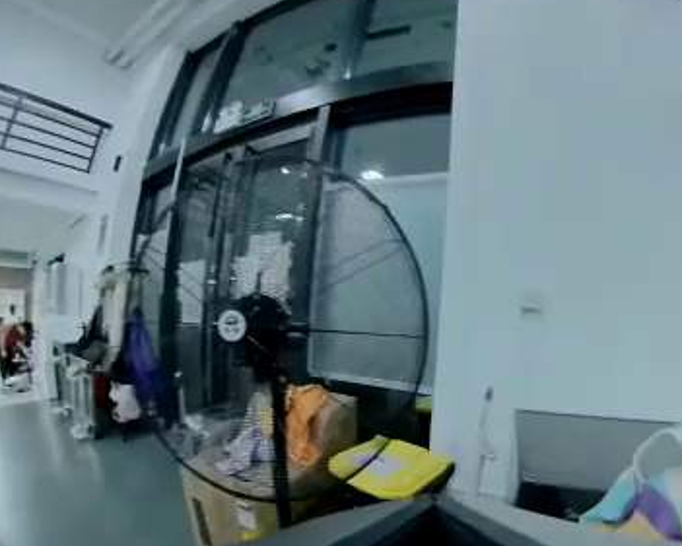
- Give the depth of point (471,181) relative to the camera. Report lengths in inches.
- I'd say 47in.
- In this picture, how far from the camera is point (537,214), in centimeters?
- Close to 104cm.
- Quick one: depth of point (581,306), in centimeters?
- Looks like 87cm.
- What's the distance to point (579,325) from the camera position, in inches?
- Looks like 34in.
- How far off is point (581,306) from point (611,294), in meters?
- About 0.13m apart.
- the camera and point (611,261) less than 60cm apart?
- No
